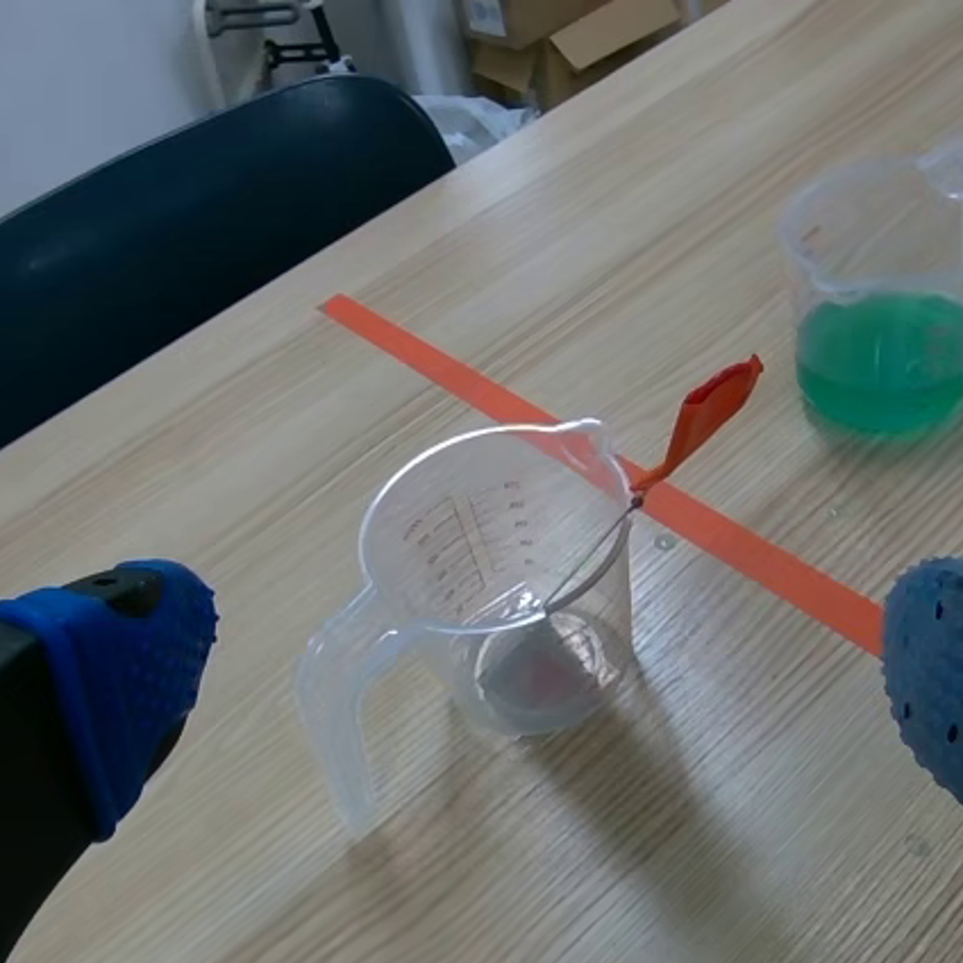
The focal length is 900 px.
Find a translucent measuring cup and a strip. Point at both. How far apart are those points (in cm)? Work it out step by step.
Translucent measuring cup: pixel (478, 528), depth: about 34.4 cm
Strip: pixel (750, 555), depth: about 36.2 cm
Offset in the image plane: about 11.1 cm
Depth offset = 36.2 - 34.4 = 1.8 cm
Straight-line distance = sqrt(offset in the image plane^2 + depth offset^2) = sqrt(11.1^2 + 1.8^2) = 11.2 cm
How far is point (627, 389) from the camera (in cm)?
45.1
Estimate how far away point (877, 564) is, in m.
0.345
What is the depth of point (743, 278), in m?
0.489
